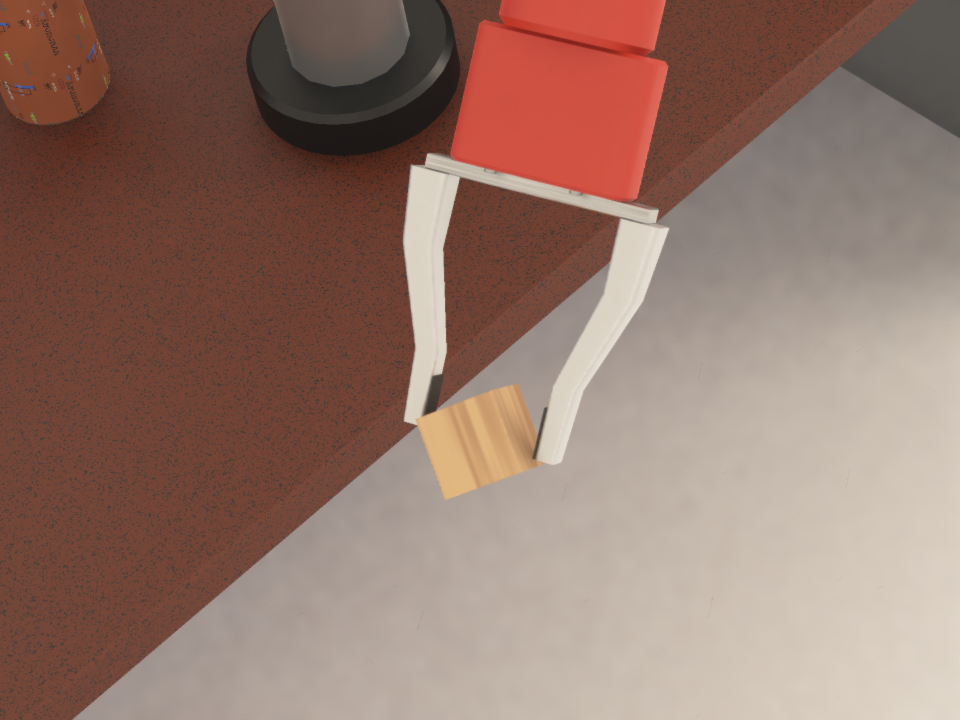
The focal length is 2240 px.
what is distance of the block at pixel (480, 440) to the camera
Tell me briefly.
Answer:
Somewhere near 0.83 m.
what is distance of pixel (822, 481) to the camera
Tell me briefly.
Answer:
Somewhere near 1.85 m.
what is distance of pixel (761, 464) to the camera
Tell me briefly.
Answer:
Somewhere near 1.87 m.
